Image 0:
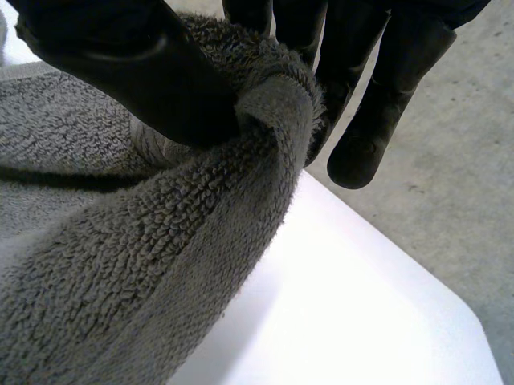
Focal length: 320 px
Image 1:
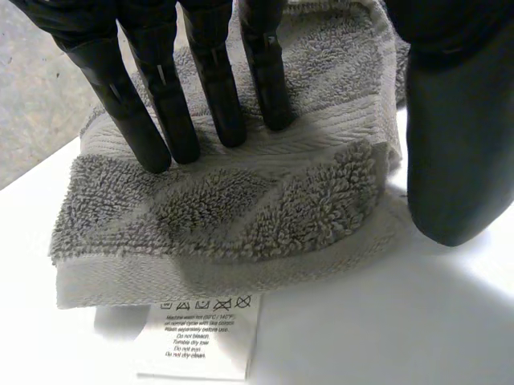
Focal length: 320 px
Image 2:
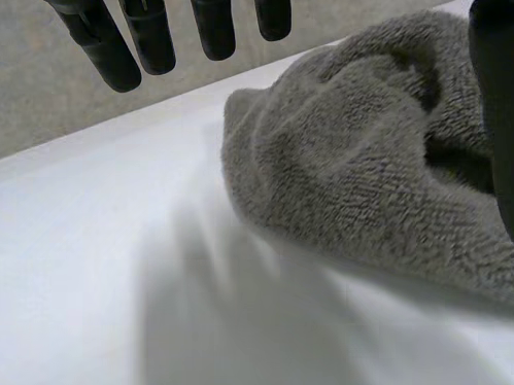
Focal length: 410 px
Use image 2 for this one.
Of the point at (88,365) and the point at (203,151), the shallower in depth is the point at (88,365).
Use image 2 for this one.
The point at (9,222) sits 38.0 centimetres from the camera.
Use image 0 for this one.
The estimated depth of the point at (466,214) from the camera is 56.0 centimetres.
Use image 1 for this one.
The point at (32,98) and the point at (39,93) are 1.3 centimetres apart.
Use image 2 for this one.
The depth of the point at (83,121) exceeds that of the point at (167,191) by 31.8 centimetres.
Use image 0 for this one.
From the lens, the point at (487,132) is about 52.0 centimetres away.
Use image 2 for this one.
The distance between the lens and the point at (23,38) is 59.4 centimetres.
